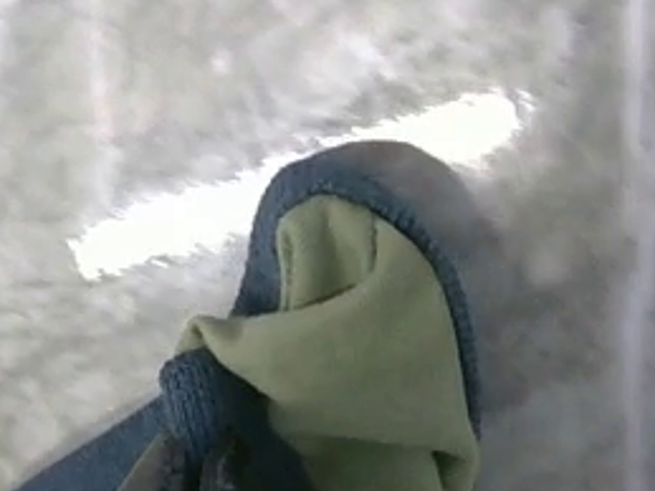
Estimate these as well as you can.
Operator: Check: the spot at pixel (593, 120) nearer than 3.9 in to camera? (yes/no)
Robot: No.
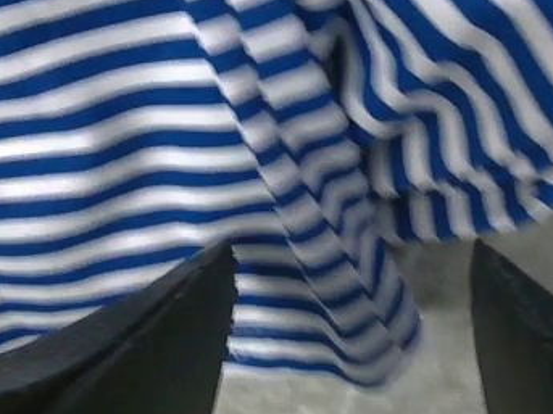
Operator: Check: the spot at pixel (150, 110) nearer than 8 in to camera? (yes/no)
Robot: Yes.
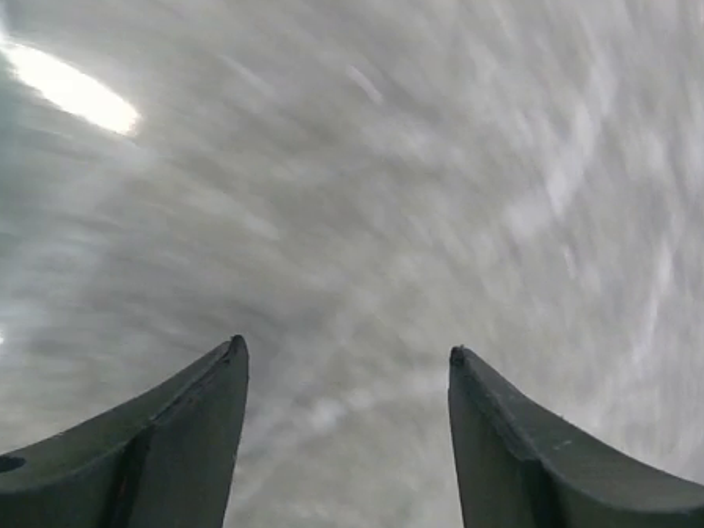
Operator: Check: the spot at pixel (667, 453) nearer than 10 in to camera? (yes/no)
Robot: No.
